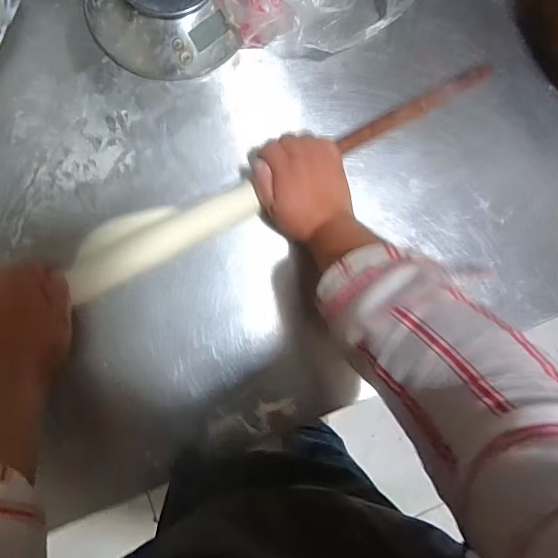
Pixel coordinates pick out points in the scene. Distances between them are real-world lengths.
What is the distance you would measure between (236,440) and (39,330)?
0.746 feet

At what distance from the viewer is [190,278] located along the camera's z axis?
1.547ft

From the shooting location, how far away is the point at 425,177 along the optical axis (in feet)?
1.69

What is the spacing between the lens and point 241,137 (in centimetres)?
47.6

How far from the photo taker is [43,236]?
17.48 inches

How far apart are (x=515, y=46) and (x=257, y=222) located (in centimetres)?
38.2

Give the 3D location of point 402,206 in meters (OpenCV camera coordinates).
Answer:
(0.141, -0.087, 0.514)

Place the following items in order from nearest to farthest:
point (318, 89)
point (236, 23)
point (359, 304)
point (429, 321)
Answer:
point (429, 321)
point (359, 304)
point (236, 23)
point (318, 89)

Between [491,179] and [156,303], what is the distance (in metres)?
0.41

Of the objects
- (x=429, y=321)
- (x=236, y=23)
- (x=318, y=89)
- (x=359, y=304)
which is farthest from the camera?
(x=318, y=89)

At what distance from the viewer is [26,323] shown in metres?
0.39

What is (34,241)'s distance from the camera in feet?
1.45

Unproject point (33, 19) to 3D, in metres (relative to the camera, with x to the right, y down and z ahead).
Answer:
(-0.288, -0.304, 0.442)

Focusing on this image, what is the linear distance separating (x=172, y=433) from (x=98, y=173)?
0.29 metres

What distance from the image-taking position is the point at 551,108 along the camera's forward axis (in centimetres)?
53.8

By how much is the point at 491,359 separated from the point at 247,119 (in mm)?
342

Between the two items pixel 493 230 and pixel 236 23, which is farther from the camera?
pixel 493 230

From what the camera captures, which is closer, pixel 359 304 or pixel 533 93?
pixel 359 304

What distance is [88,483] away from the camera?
45.3 centimetres

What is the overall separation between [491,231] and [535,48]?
242 mm

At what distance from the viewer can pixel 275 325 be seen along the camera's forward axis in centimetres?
48.0

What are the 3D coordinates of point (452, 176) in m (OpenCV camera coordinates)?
(0.198, -0.122, 0.515)

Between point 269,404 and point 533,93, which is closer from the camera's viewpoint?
point 269,404
